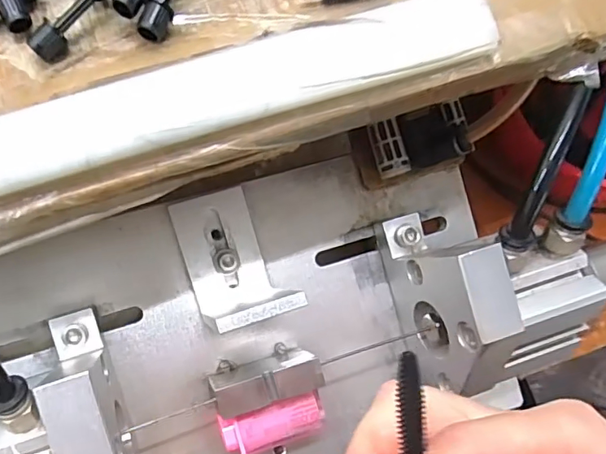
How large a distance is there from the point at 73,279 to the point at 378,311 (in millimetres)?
156

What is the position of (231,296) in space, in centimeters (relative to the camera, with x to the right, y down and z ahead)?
(-3.6, 3.4, 24.1)

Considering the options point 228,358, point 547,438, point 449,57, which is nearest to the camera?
point 547,438

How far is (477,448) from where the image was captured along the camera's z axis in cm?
13.5

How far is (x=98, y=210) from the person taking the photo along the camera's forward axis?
0.170 metres

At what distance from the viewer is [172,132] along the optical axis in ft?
0.531

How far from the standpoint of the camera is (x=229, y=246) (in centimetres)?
24.3

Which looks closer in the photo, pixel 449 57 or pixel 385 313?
pixel 449 57

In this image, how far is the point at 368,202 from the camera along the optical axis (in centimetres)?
27.3

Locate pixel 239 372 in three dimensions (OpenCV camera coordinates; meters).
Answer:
(-0.031, 0.071, 0.239)

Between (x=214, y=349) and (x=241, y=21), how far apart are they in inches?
5.82

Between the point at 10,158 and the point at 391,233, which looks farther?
the point at 391,233

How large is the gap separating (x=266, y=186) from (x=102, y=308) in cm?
10.1

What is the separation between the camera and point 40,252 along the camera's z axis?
0.222 metres

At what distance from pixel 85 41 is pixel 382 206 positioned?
163 millimetres

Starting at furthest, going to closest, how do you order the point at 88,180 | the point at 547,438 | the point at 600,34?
the point at 600,34 > the point at 88,180 > the point at 547,438

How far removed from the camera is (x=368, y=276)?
26.9 cm

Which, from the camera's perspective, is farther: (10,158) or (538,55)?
(538,55)

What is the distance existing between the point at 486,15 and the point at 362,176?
9.4 cm

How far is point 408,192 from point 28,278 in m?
0.198

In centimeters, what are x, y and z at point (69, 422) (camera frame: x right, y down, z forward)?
(-8.0, 6.7, 15.9)

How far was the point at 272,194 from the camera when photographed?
0.258 metres

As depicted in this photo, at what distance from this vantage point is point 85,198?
6.41 inches
